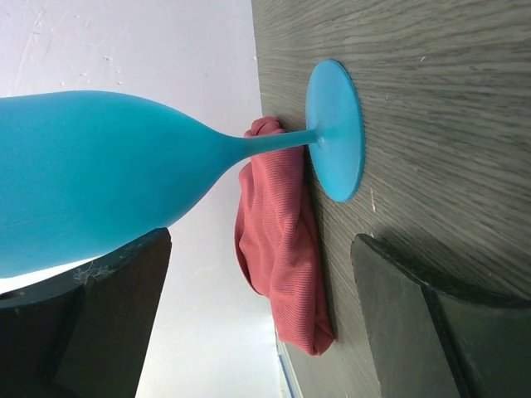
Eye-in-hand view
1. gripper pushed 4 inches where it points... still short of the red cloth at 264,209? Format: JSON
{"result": false}
